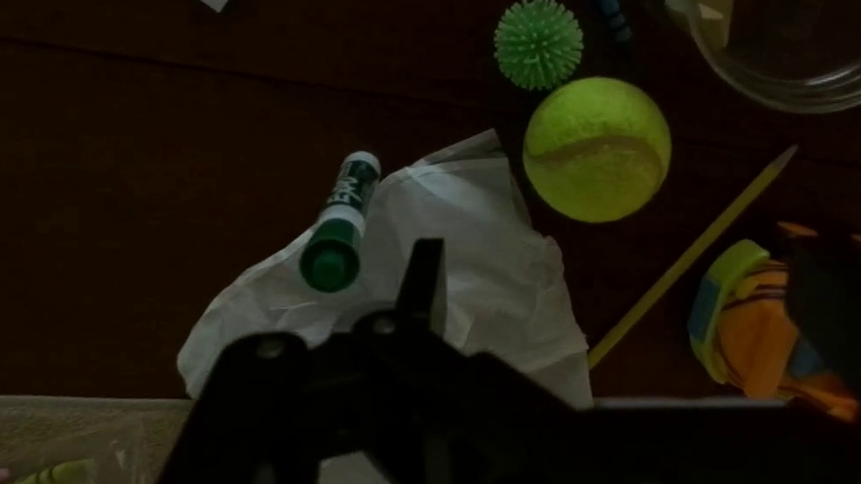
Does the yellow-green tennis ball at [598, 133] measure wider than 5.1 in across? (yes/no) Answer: No.
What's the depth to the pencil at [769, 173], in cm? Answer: 33.1 cm.
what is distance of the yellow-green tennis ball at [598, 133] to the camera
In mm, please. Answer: 257 mm.
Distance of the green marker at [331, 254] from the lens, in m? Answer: 0.195 m.
